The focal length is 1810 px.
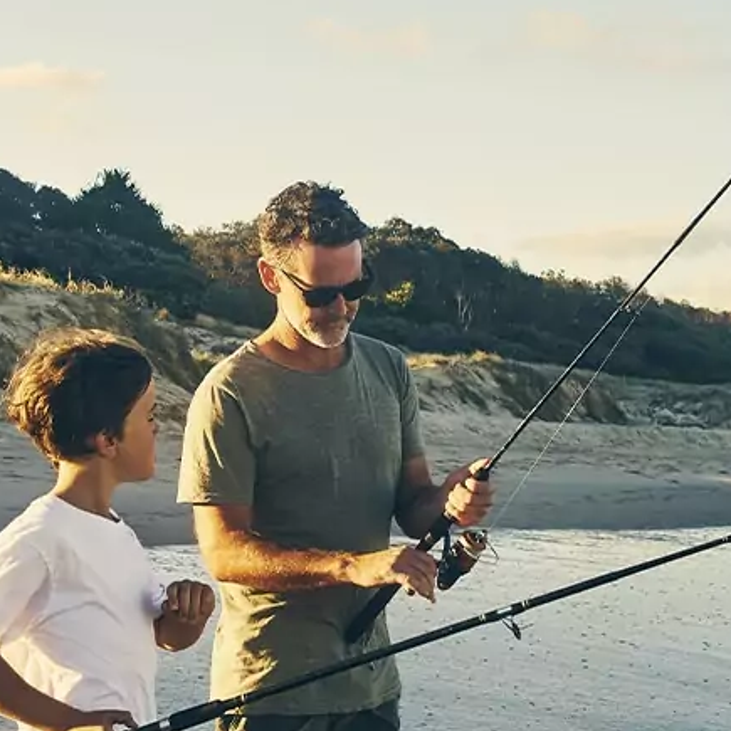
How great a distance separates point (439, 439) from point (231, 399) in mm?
21325

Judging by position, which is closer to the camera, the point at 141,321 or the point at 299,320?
the point at 299,320

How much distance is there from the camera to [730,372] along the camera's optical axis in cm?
4525

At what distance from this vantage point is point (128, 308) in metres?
24.3

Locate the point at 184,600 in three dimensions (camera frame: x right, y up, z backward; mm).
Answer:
(-276, -358, -2734)

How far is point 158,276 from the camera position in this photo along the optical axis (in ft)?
115

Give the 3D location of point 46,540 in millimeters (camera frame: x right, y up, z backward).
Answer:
(-469, -257, -2647)

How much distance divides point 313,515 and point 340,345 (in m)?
0.33

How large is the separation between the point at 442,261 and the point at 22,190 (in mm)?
11738

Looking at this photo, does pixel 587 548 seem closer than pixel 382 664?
No

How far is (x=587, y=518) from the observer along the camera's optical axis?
1627 centimetres

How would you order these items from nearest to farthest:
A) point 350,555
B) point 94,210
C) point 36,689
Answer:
point 36,689 < point 350,555 < point 94,210

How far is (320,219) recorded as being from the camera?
3.35 meters

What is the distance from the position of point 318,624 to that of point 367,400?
44 centimetres

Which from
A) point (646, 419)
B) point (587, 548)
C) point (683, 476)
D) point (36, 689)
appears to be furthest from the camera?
point (646, 419)

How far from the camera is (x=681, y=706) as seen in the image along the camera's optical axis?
7363 millimetres

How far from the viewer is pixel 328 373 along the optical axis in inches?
133

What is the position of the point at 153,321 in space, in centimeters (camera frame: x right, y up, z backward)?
(-282, 58, -2418)

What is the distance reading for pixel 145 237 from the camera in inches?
1862

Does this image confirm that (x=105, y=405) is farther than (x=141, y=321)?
No

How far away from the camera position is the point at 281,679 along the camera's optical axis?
3.26 meters

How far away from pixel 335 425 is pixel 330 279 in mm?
271

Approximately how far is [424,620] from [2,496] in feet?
18.4
